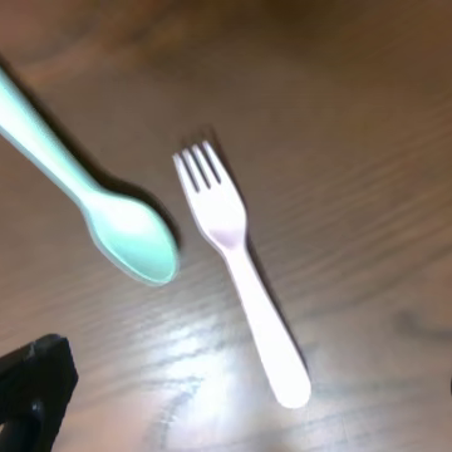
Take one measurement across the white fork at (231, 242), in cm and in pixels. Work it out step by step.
Physical size ≈ 16.5 cm
Edges: (192, 147), (300, 406)
Size in the image = √((300 - 192)² + (406 - 147)²) = 281 px
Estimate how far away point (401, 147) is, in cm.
21.3
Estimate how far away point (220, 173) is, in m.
0.21
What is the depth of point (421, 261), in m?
0.23
